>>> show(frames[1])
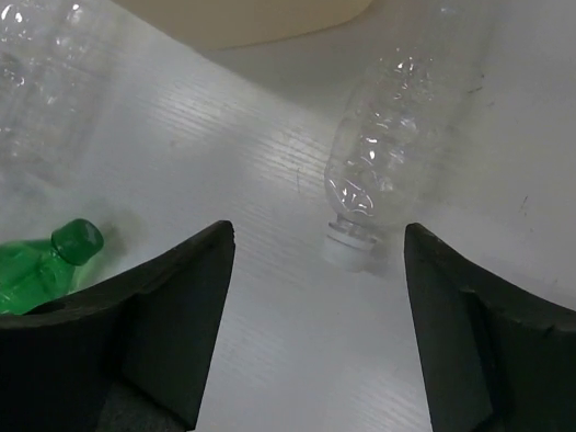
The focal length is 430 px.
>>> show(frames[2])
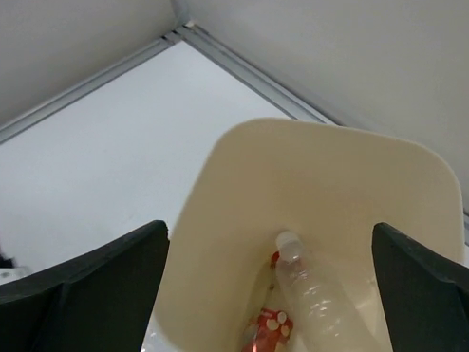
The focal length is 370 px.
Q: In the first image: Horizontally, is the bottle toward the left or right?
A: right
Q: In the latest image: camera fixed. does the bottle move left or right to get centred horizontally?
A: left
